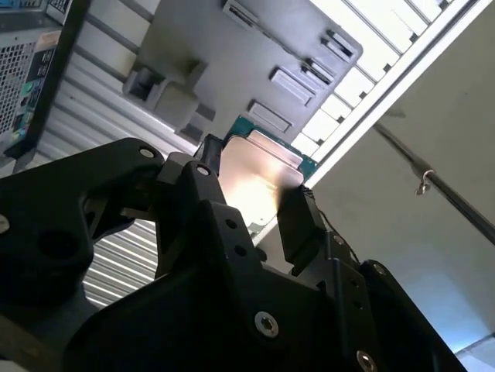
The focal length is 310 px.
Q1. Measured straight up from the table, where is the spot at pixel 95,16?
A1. 0.0 cm.

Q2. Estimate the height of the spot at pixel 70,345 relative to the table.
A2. 35.4 cm.

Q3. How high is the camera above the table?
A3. 38.4 cm.

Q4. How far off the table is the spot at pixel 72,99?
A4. 0.0 cm.

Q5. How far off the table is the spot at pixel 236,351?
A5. 35.1 cm.

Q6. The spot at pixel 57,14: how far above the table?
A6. 1.8 cm.

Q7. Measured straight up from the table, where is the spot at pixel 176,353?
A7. 35.2 cm.

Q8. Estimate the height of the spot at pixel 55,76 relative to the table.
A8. 1.5 cm.

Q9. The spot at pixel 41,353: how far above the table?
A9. 35.4 cm.

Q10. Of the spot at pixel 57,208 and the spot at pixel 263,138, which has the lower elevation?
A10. The spot at pixel 263,138.

